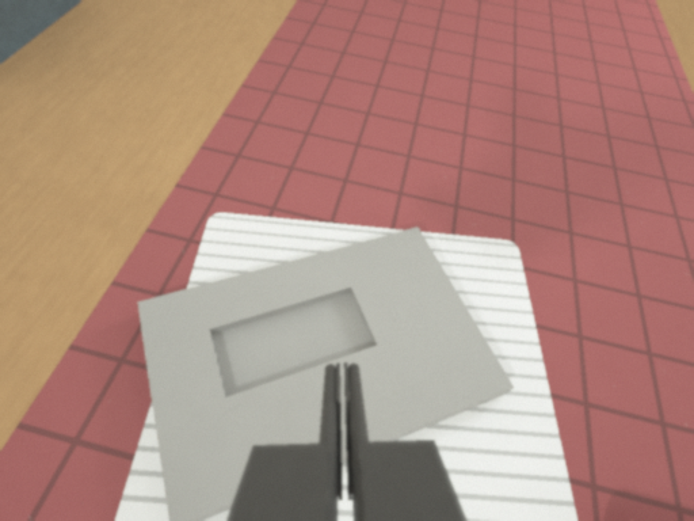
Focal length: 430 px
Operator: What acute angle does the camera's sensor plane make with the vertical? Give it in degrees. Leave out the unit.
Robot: 55
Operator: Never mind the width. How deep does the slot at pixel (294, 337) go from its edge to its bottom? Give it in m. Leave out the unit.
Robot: 0.008
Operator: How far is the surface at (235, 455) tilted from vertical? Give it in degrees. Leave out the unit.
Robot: 90
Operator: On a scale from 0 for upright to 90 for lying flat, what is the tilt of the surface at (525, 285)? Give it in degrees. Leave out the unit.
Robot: 85
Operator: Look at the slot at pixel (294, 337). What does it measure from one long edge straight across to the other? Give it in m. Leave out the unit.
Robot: 0.046
